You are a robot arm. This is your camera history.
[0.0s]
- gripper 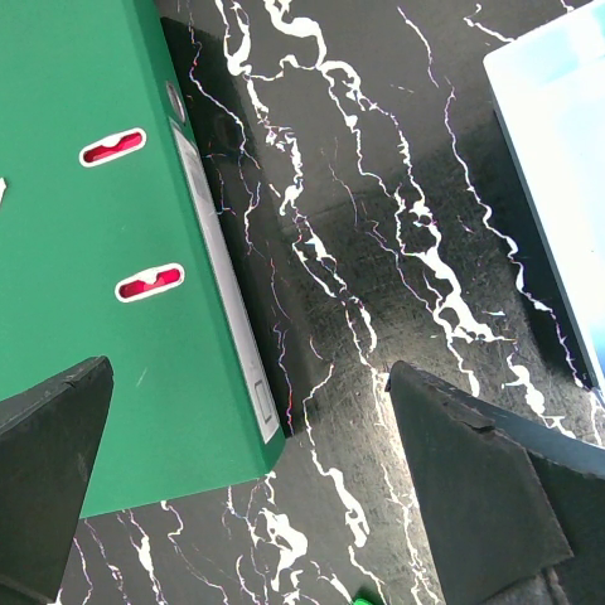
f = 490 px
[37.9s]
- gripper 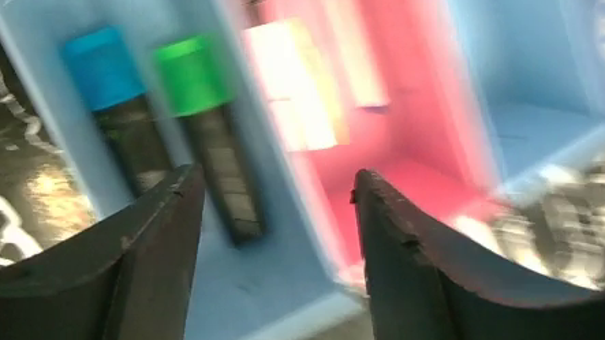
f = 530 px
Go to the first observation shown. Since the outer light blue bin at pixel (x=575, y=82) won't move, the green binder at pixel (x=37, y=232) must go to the right in the image to meet it.
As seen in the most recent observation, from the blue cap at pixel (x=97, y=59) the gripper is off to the right.
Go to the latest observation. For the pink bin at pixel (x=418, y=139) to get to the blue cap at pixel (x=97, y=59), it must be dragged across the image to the left.
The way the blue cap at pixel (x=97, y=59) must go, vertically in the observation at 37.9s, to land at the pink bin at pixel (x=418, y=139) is down.
